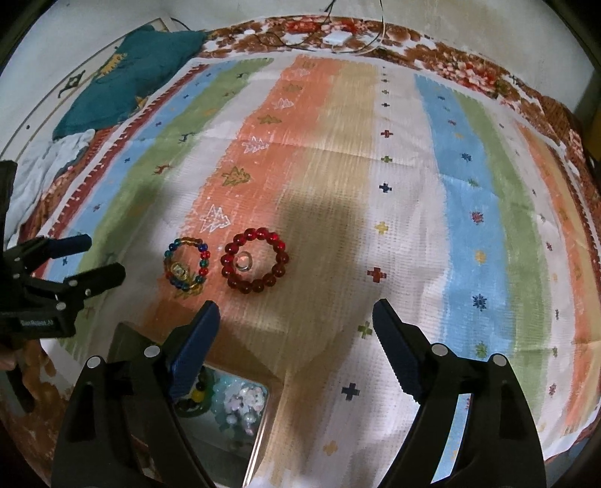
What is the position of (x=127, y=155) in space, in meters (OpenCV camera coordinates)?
(-0.350, -0.183, 0.346)

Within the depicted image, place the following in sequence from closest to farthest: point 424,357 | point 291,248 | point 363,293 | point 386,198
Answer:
point 424,357 → point 363,293 → point 291,248 → point 386,198

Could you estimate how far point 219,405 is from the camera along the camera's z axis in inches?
6.65

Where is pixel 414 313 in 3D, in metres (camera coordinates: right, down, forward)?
(0.111, 0.065, 0.197)

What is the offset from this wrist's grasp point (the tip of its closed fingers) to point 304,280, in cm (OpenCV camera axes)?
(0.3, -0.3, 9.5)

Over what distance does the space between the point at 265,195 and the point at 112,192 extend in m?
0.294

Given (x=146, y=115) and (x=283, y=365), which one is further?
(x=146, y=115)

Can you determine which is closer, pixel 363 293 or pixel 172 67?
pixel 363 293

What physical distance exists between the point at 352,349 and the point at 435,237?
0.516 ft

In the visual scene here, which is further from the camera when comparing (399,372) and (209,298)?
(209,298)

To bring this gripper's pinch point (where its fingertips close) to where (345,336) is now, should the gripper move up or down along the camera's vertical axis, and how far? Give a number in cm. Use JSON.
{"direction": "down", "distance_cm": 4.5}

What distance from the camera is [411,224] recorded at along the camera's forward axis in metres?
0.244

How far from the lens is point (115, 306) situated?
0.210 m

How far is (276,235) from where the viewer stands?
24.6 centimetres

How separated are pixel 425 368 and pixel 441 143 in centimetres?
37.3

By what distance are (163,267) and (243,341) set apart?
12.9 cm

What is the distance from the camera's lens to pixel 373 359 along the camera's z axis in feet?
0.593

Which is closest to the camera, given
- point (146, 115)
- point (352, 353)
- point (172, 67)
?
point (352, 353)

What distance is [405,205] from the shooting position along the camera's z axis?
0.837 feet

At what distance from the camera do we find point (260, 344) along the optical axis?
7.85 inches

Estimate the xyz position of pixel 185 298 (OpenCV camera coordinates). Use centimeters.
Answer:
(-12.1, 5.6, 22.0)

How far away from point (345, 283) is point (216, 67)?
0.698m

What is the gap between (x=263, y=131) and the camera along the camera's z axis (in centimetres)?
33.1

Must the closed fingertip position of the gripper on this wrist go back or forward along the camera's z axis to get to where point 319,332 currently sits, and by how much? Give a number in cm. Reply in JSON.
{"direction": "forward", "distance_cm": 7.1}

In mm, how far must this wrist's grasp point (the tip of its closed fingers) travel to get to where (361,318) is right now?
96

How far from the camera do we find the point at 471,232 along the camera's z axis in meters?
0.235

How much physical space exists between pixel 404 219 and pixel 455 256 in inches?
2.96
